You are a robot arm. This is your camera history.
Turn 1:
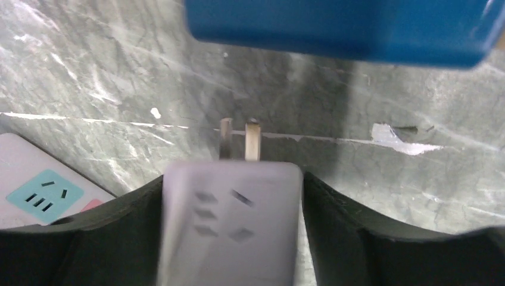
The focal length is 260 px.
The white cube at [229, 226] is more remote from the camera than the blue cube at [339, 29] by 62 mm.
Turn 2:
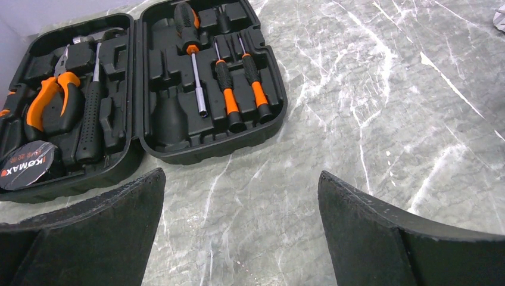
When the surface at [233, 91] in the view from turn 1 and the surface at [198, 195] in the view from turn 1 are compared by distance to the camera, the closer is the surface at [198, 195] in the view from turn 1.
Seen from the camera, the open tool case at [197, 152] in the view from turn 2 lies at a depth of 229 mm.
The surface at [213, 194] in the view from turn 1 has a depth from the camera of 110 mm.
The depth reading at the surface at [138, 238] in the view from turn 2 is 113 mm.
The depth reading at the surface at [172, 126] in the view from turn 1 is 157 mm.
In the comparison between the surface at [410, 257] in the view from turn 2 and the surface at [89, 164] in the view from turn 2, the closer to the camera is the surface at [410, 257] in the view from turn 2.
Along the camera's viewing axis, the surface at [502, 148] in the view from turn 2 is 225 mm out.
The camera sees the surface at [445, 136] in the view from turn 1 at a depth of 116 mm.
